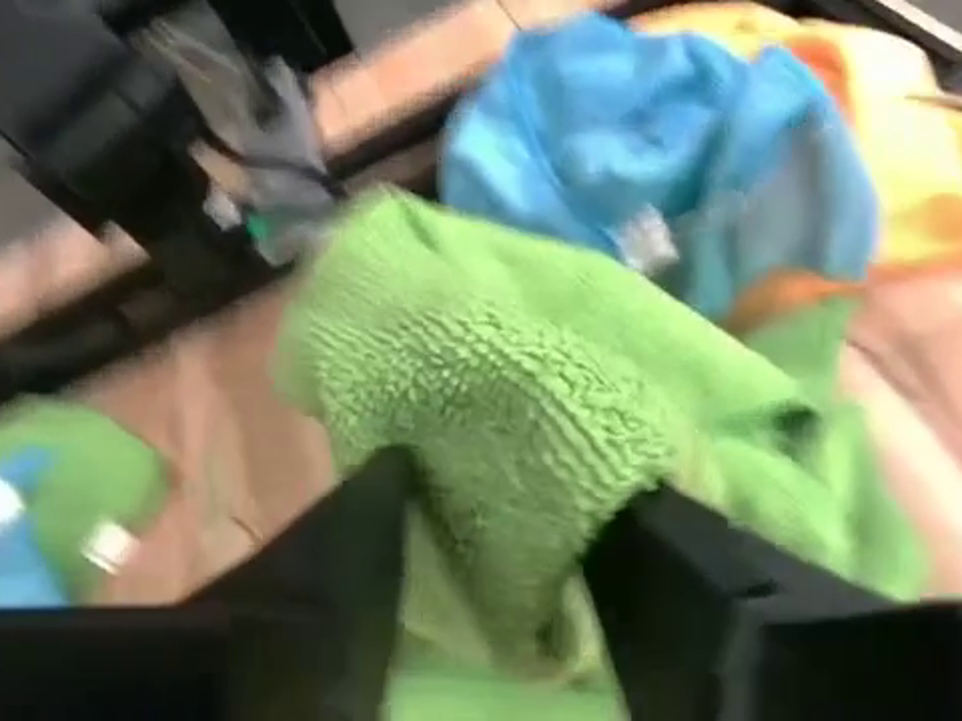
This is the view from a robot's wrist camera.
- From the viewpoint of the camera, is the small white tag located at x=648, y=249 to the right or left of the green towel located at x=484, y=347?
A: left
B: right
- B: right
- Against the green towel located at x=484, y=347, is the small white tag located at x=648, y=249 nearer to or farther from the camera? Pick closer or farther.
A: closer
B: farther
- B: farther
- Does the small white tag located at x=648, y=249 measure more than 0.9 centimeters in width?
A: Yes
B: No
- A: Yes
